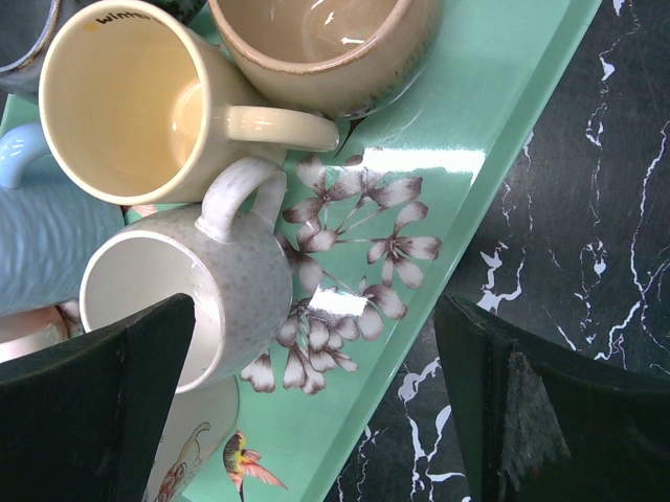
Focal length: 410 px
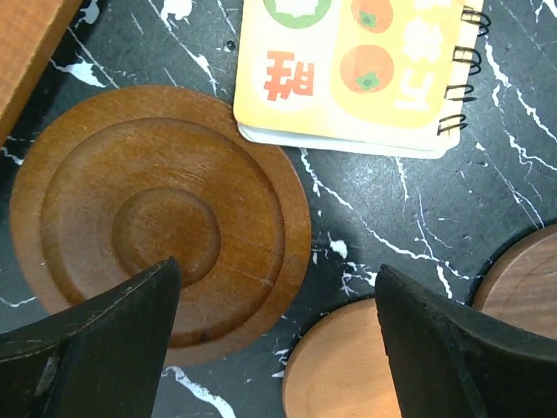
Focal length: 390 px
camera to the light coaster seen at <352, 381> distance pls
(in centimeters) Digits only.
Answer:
17.2
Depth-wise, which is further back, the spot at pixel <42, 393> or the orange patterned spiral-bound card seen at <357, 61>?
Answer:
orange patterned spiral-bound card seen at <357, 61>
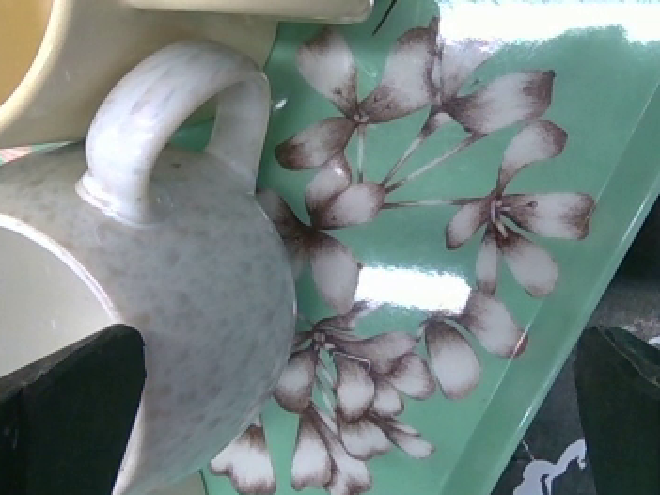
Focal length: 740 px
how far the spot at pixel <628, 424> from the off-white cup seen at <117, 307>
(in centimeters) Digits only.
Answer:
10.1
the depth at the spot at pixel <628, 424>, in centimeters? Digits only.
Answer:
11.4
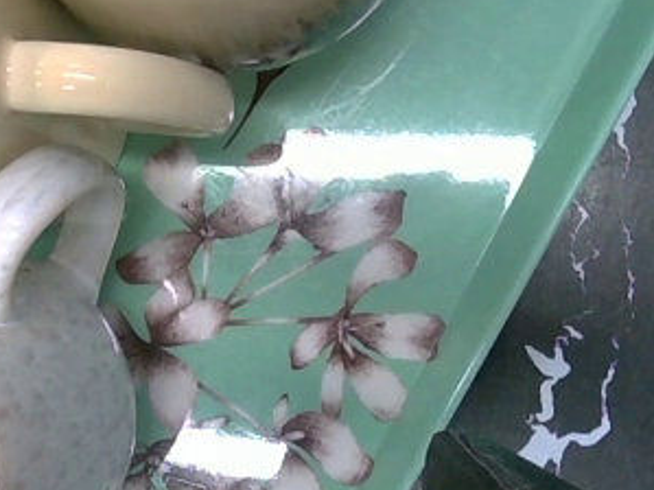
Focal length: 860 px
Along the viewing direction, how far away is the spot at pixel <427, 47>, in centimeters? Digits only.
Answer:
24.6
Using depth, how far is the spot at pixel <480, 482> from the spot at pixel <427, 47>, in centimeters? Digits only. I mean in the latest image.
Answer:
15.1
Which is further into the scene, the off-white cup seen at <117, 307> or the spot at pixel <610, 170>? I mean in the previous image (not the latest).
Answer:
spot at pixel <610, 170>
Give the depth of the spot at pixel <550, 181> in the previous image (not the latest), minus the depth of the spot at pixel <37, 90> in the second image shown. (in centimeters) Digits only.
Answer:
6.8
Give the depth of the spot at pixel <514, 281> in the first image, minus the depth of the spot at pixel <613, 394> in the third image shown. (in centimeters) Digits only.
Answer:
11.7
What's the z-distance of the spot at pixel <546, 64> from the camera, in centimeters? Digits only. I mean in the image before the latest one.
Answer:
20.1
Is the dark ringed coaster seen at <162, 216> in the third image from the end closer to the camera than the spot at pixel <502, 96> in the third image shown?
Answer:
yes
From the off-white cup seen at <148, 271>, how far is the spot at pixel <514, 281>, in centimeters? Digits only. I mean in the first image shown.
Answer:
20.5
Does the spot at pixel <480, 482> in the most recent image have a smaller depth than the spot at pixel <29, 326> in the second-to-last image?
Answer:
yes
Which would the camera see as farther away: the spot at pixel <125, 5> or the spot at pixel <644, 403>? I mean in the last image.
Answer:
spot at pixel <644, 403>
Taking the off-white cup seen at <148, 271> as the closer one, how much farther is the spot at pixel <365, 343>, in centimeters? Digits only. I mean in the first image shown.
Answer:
3.9
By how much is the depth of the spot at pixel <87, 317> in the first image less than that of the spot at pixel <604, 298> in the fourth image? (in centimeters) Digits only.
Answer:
5.1
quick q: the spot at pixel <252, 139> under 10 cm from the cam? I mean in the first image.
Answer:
no
